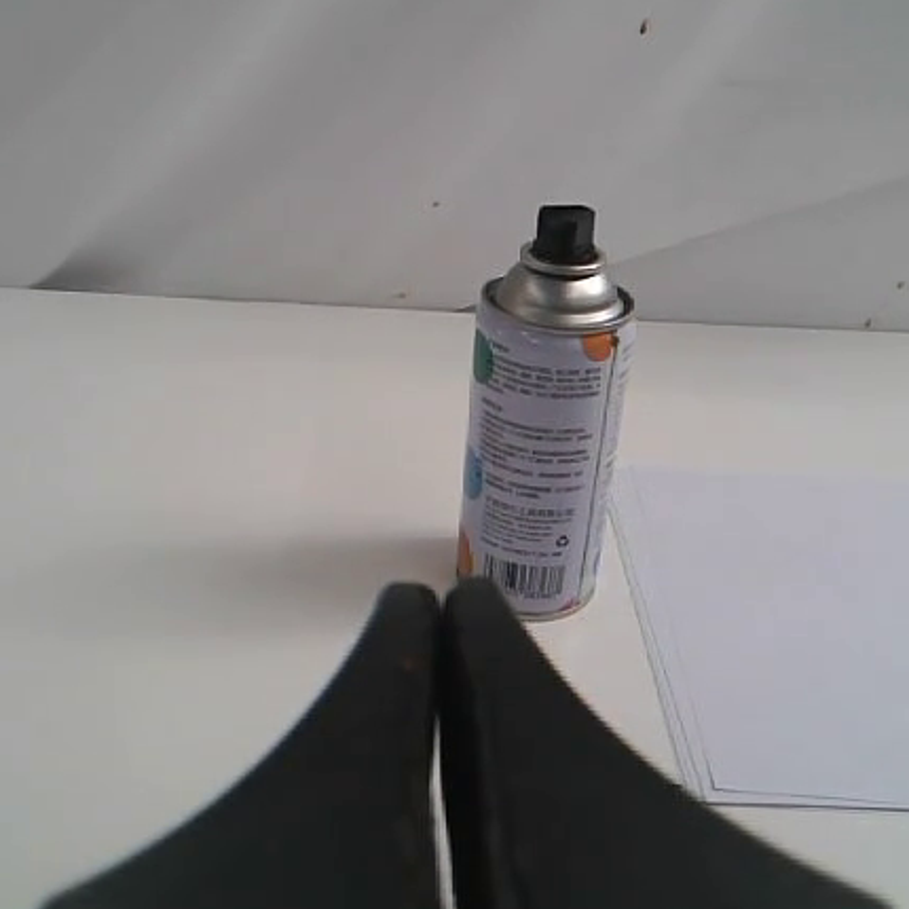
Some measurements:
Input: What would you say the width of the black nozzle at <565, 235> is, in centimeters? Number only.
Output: 2.1
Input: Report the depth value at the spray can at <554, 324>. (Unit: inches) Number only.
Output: 14.5
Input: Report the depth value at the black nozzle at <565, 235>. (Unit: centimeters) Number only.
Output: 37.7
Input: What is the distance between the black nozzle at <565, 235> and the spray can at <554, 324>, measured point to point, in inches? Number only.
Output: 1.3
